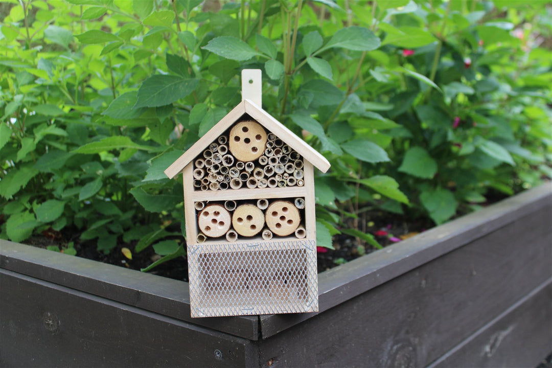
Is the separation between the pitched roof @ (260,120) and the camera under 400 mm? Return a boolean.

False

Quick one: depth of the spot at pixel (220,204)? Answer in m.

0.852 m.

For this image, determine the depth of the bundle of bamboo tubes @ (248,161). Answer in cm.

84.1 cm.

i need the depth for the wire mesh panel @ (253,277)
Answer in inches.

34.4 in.

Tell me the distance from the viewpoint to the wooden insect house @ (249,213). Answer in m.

0.845 m.

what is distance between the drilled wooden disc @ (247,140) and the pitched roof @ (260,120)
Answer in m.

0.030 m.

